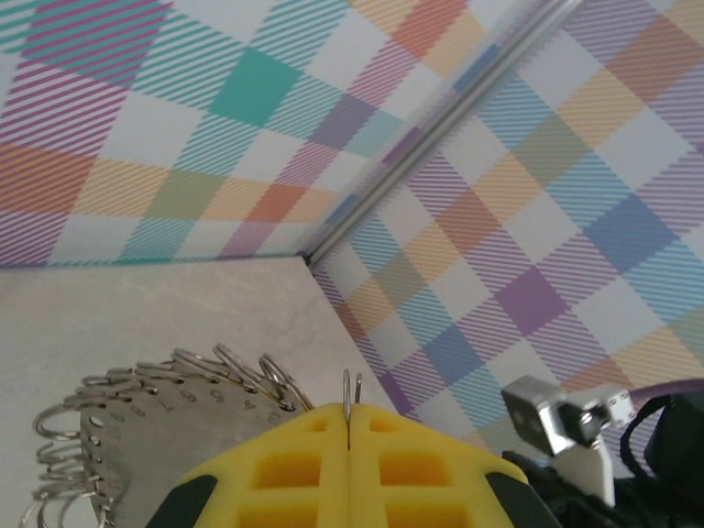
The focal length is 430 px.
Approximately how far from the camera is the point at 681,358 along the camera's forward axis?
609mm

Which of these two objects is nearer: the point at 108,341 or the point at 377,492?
the point at 377,492

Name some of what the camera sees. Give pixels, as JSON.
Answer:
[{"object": "keyring", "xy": [144, 388]}]

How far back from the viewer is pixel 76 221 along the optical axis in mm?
504

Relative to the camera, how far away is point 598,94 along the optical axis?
64.8 centimetres

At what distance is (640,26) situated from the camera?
2.013 feet

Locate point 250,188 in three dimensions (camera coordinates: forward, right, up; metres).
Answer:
(0.645, -0.143, 0.115)

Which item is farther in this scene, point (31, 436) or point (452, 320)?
point (452, 320)

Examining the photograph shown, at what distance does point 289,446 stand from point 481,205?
0.743 metres

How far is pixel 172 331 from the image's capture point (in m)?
0.576

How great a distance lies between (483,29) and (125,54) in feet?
1.639

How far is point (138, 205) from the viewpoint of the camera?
54.1 cm

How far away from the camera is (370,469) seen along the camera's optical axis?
0.214 ft

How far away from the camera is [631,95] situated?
62.4cm

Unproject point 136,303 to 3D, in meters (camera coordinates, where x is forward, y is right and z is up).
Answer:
(0.568, -0.276, -0.050)

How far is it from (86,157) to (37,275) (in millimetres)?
167

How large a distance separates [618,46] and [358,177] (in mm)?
447

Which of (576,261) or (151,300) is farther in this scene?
(576,261)
